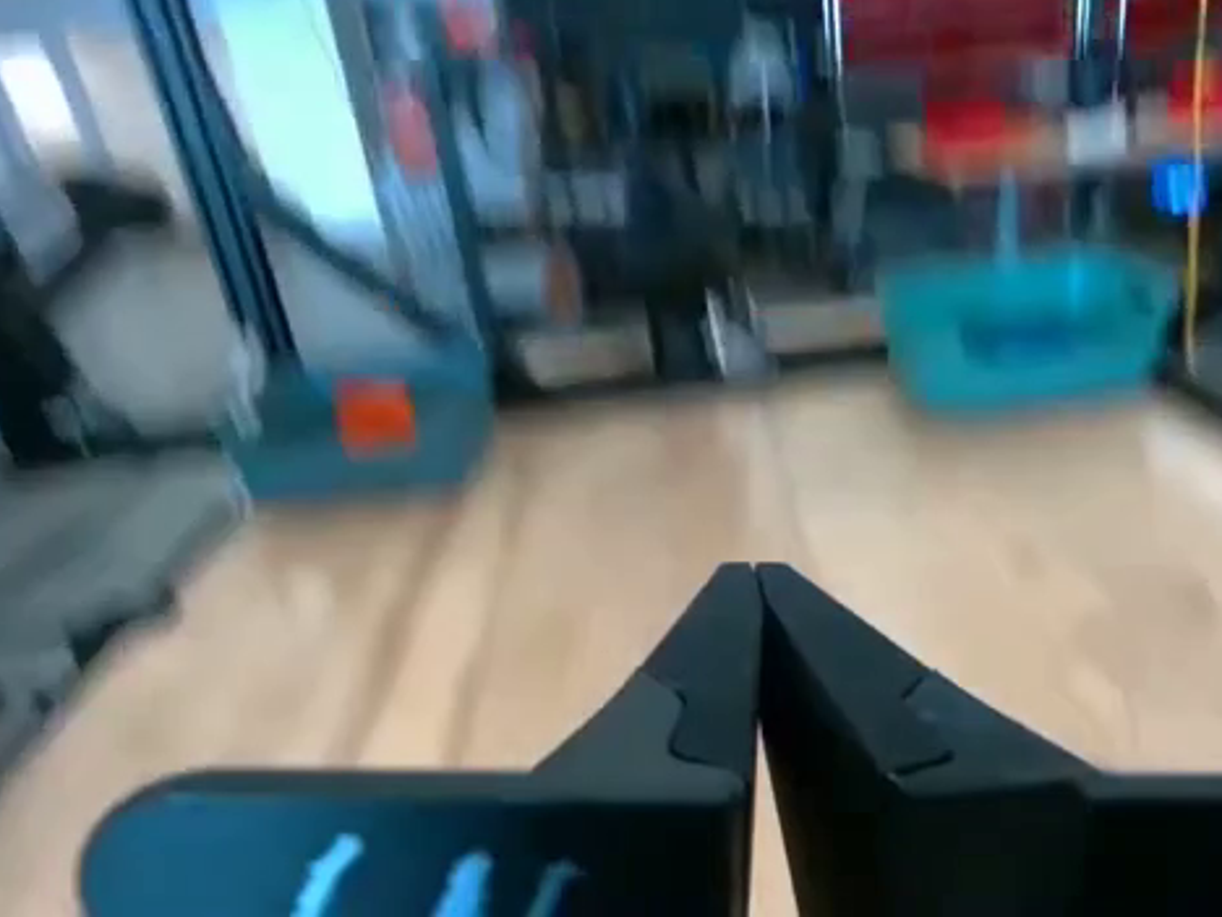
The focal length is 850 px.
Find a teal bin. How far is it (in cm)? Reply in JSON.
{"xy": [1022, 330], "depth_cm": 71.4}
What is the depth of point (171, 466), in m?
0.743
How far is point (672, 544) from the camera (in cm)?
51.2
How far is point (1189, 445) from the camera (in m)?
0.543
